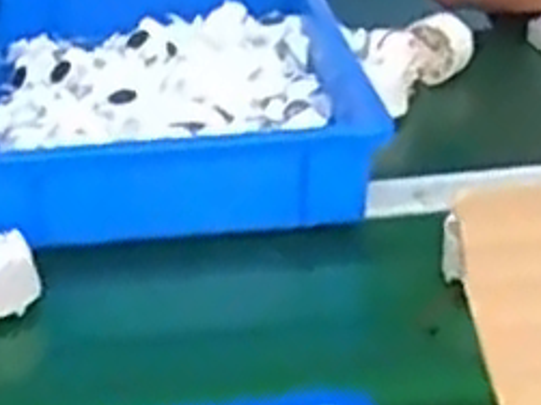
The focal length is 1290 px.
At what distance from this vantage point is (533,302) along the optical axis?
20.68 inches

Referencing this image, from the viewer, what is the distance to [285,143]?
0.852 meters

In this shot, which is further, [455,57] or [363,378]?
[455,57]

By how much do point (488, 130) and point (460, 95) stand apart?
0.045m

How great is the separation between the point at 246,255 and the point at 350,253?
0.221 feet

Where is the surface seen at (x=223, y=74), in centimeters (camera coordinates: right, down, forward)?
(-3.6, -9.8, 98.5)

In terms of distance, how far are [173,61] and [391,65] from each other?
172 mm

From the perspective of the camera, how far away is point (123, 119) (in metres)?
0.913

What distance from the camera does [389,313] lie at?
807mm

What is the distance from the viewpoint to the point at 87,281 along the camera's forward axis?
2.725 ft

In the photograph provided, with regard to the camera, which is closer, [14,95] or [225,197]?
[225,197]

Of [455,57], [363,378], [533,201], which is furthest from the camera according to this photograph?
[455,57]

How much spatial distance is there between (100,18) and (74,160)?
15.47 inches

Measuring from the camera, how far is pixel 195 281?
0.836 m

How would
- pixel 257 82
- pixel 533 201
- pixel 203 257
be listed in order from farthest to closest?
1. pixel 257 82
2. pixel 203 257
3. pixel 533 201

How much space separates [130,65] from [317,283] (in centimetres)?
27.0

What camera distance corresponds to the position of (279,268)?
2.769 feet

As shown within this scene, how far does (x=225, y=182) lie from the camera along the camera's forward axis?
85.5 centimetres

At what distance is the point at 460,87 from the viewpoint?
3.698ft

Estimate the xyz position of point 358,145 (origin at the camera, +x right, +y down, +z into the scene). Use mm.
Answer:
(58, -38, 859)

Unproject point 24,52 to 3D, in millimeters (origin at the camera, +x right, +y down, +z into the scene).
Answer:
(-206, -126, 1067)

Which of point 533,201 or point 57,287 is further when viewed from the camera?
point 57,287

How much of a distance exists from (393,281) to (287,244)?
0.258ft
